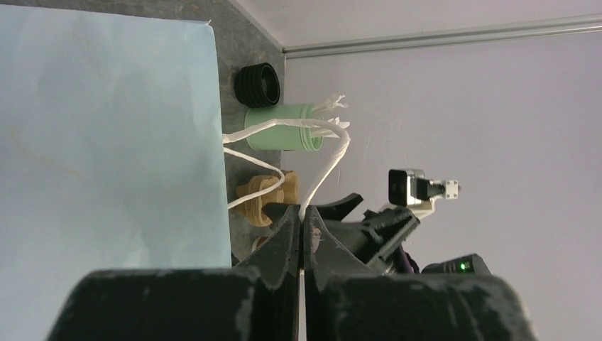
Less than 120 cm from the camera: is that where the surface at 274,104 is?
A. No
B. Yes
B
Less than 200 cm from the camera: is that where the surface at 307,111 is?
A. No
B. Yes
B
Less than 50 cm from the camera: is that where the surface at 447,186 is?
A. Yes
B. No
A
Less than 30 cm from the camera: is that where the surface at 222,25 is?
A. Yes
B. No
B
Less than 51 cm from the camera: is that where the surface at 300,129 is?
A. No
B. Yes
A
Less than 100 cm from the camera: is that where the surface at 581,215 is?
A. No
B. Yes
B
